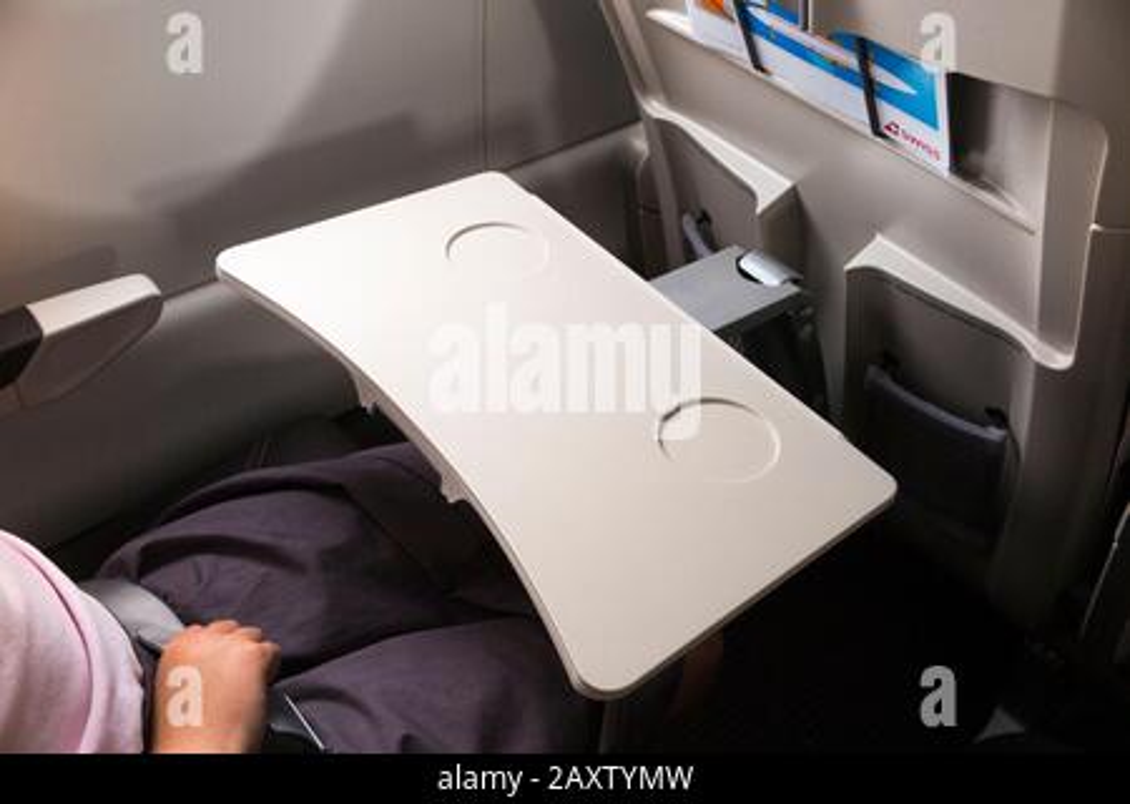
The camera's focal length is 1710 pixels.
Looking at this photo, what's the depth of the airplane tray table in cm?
105.5 centimeters
